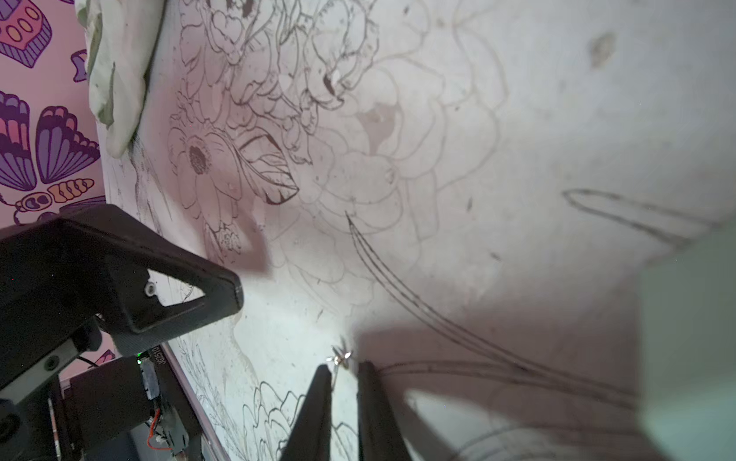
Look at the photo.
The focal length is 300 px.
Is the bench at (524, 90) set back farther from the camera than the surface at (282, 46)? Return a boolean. False
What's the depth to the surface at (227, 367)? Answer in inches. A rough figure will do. 7 in.
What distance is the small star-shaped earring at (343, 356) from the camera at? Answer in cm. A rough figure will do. 11 cm.
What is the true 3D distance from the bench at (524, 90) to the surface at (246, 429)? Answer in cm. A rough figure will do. 21 cm.
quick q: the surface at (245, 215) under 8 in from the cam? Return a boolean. True
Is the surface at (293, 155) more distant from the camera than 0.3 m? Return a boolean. False
